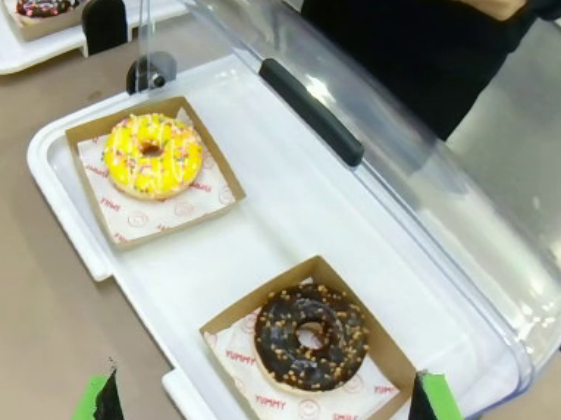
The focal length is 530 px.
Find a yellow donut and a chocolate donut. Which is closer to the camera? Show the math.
Yellow donut: pixel (151, 150), depth ≈ 50.2 cm
Chocolate donut: pixel (317, 307), depth ≈ 42.7 cm
Comparison: 42.7 < 50.2
Answer: chocolate donut
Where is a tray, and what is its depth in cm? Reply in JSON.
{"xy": [320, 212], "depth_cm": 51.8}
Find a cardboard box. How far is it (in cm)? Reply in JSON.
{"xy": [386, 353], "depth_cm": 43.0}
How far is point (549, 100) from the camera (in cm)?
224.3
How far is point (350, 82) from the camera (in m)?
0.36
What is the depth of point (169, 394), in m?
0.41
